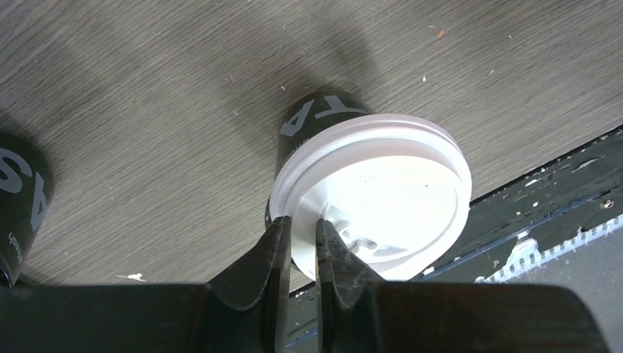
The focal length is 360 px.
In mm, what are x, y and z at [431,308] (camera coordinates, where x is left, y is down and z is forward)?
(-11, 12, 33)

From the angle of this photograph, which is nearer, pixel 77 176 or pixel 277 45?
pixel 277 45

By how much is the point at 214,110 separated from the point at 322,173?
0.399ft

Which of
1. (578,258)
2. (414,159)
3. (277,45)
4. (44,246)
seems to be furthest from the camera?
(578,258)

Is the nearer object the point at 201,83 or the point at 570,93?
the point at 201,83

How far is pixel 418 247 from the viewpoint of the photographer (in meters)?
0.164

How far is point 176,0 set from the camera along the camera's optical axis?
194 mm

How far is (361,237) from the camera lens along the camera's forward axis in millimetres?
155

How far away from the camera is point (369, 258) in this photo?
0.526 feet

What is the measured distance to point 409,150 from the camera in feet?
0.442

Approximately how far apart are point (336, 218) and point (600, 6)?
9.40 inches

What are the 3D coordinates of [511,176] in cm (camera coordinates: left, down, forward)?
(-16.9, 0.0, 30.7)

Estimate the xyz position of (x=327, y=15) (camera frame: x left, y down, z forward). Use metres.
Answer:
(-0.009, -0.094, 0.212)

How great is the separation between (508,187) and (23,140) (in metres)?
0.359

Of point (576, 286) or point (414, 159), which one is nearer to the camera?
point (414, 159)

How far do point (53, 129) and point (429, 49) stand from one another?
9.43 inches

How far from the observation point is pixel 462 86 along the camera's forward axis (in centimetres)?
25.3

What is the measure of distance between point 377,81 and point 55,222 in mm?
244

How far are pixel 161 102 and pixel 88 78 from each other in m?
0.041

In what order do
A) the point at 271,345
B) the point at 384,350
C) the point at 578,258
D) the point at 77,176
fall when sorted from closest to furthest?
the point at 384,350, the point at 271,345, the point at 77,176, the point at 578,258

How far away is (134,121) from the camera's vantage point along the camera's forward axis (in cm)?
22.5

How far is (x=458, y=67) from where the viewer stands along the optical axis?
0.803 feet

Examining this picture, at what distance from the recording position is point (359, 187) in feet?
0.459
